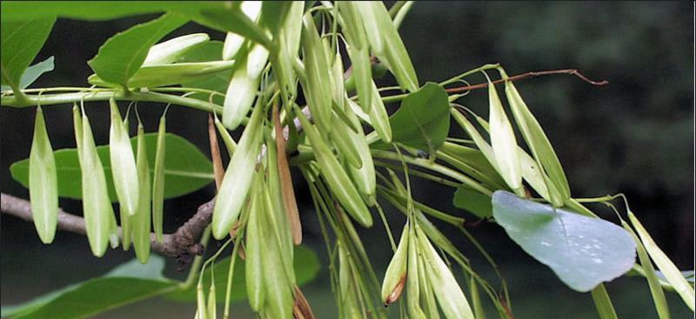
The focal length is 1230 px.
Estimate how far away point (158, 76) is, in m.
0.325
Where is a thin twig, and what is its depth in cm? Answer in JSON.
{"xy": [528, 76], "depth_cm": 36.3}
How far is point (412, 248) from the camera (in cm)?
32.3
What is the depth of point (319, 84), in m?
0.292
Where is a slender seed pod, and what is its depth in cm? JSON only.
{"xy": [95, 195], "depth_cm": 31.2}
